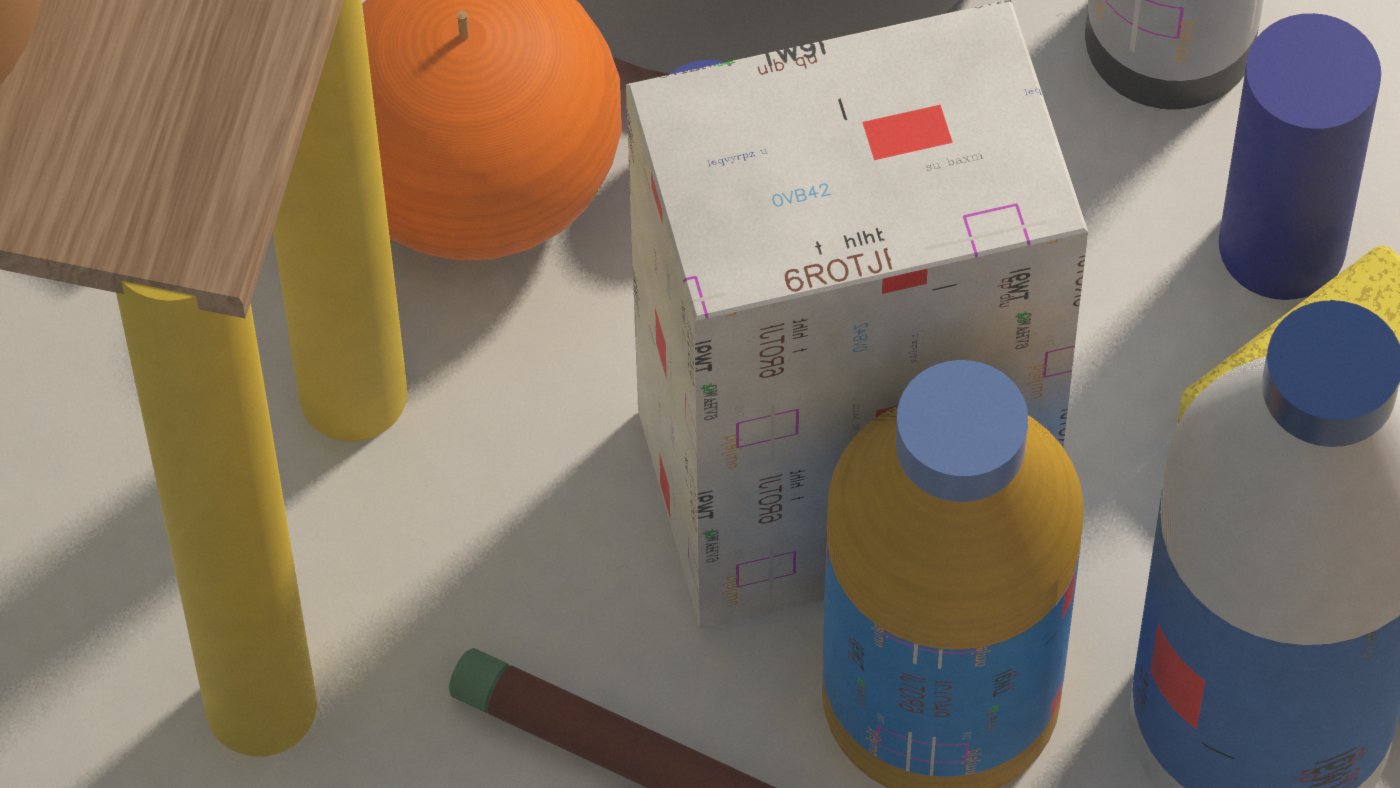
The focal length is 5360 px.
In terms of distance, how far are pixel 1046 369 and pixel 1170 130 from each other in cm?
16.6

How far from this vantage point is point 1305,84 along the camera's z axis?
133.7 cm

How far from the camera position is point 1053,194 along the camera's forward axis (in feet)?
4.049

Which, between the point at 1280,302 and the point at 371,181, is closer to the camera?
the point at 371,181

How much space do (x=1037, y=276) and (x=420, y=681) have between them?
8.40 inches

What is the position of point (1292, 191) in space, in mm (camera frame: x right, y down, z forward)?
(150, -51, 1359)

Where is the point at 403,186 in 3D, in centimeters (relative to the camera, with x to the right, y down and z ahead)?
(-7.5, -5.3, 136.6)

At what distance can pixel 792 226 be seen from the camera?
1.231 m

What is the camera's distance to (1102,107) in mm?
1436

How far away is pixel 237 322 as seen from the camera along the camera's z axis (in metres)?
1.163

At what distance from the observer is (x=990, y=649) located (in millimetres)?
1266

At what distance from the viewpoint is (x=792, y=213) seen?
1232mm

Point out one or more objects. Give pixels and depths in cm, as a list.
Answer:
- box [835,273]: 122.5 cm
- cylinder [1298,155]: 134.3 cm

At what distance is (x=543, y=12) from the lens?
4.502ft

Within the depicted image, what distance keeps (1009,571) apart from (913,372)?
2.21 inches

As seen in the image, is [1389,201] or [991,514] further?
[1389,201]

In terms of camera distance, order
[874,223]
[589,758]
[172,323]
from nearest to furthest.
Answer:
[172,323] < [874,223] < [589,758]

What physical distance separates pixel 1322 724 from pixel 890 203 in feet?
0.546
